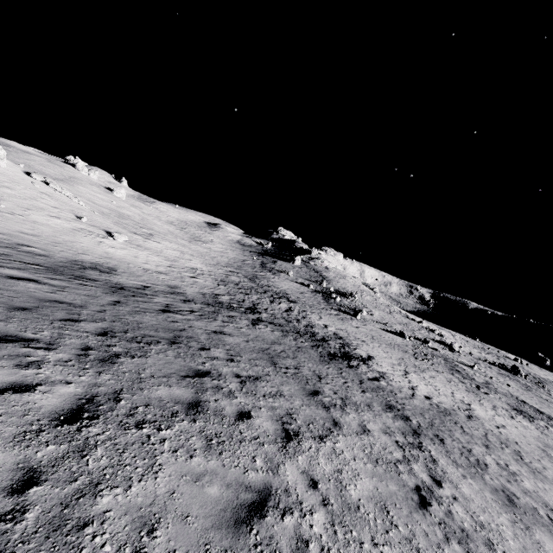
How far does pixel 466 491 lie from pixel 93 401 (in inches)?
352

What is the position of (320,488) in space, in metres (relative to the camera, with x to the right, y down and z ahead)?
(0.78, 3.73, 4.86)

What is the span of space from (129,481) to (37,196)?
112 ft

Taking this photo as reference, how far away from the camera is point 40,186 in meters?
29.6

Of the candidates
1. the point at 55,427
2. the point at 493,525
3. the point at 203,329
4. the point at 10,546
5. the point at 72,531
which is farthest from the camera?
the point at 203,329

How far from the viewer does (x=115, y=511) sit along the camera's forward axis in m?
3.08

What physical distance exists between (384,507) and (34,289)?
12090mm

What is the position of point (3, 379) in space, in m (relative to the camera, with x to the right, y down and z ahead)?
(-4.39, 1.66, 4.46)

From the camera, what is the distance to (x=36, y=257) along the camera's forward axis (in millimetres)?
15109

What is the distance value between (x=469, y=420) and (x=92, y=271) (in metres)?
23.1

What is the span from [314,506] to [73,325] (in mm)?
7507

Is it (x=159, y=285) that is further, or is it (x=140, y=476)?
(x=159, y=285)

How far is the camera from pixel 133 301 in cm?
1341

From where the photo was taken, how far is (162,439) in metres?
4.52

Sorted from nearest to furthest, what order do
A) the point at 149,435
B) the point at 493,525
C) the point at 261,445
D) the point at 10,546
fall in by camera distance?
1. the point at 10,546
2. the point at 149,435
3. the point at 261,445
4. the point at 493,525

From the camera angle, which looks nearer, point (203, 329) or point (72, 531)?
point (72, 531)

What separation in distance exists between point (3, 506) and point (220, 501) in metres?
2.33

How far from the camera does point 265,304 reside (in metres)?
29.8

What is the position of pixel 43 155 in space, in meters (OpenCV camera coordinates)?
(-59.53, -31.04, 70.69)

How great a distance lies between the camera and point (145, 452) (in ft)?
13.5

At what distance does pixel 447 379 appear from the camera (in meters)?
24.2

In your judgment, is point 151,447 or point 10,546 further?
point 151,447

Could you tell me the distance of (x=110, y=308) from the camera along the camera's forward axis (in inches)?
432
